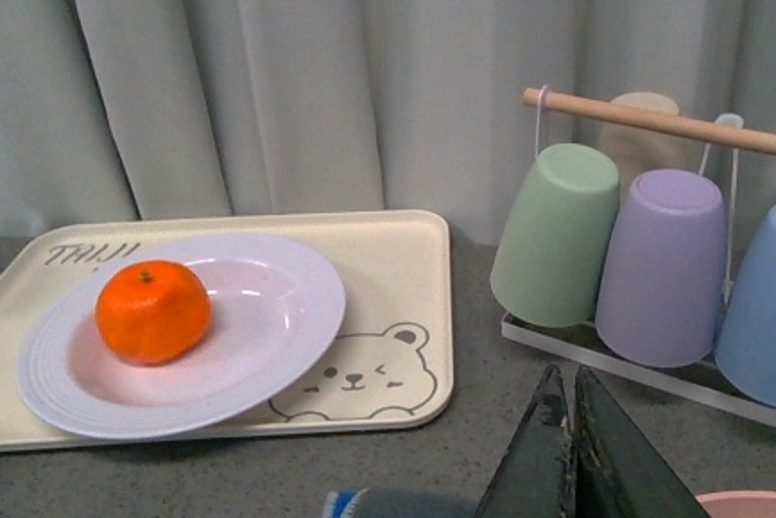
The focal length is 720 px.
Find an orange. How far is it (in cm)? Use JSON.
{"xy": [153, 309], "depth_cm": 49.0}
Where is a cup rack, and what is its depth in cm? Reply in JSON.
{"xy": [698, 384], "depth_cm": 48.8}
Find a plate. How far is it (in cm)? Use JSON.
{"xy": [276, 291], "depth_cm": 58.0}
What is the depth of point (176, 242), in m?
0.619
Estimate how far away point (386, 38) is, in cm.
59.3
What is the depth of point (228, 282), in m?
0.599
